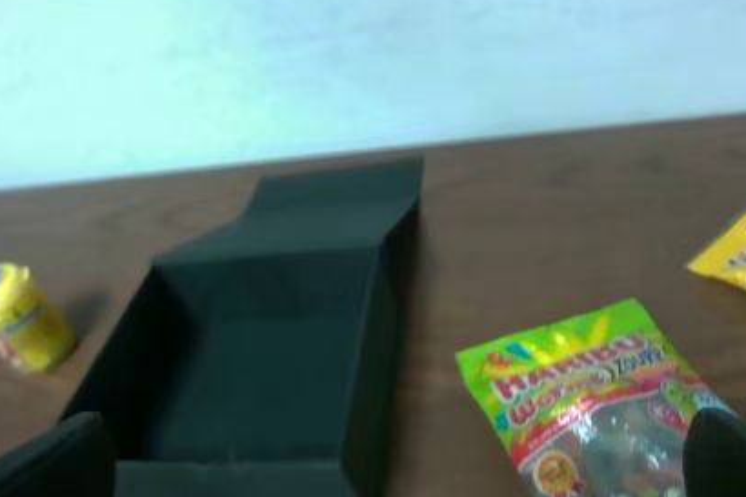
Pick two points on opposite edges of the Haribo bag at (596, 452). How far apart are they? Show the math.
Actual size: about 12.4 cm
Endpoints: (528, 489), (709, 392)
Apparent size = sqrt((709 - 528)^2 + (489 - 392)^2) = 205 px
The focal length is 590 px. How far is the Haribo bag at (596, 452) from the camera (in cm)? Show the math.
Distance = focal length * actual size / apparent size = 590 * 12.4 / 205 = 35.7 cm
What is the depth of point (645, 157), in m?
0.579
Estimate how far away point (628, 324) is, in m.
0.416
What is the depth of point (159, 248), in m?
0.642
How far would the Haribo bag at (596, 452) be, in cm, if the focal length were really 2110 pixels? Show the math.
Distance = focal length * actual size / apparent size = 2110 * 12.4 / 205 = 127.6 cm
